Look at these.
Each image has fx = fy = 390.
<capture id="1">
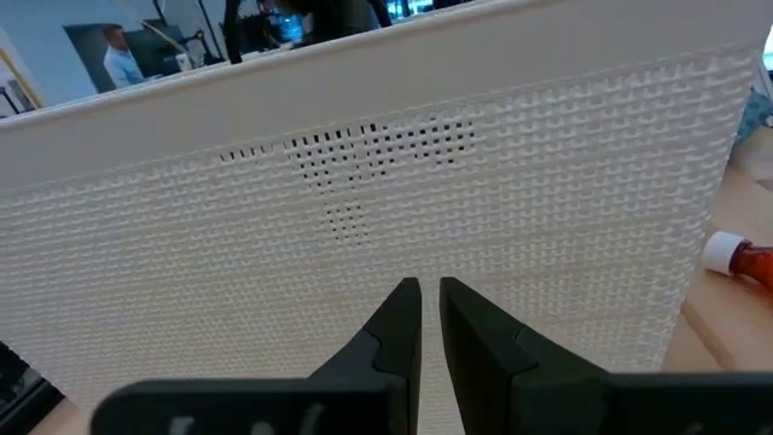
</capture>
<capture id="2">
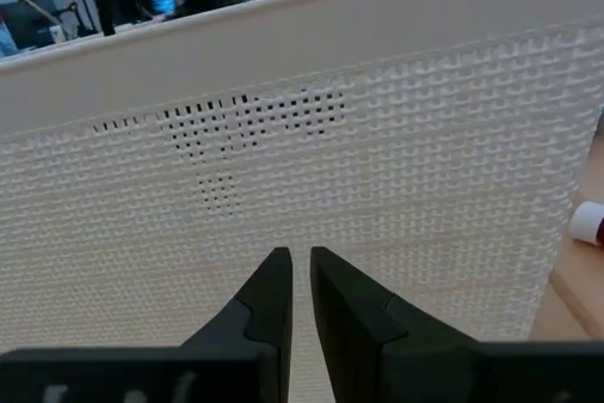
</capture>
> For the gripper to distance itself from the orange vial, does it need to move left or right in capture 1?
left
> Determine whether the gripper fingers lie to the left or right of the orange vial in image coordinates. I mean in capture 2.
left
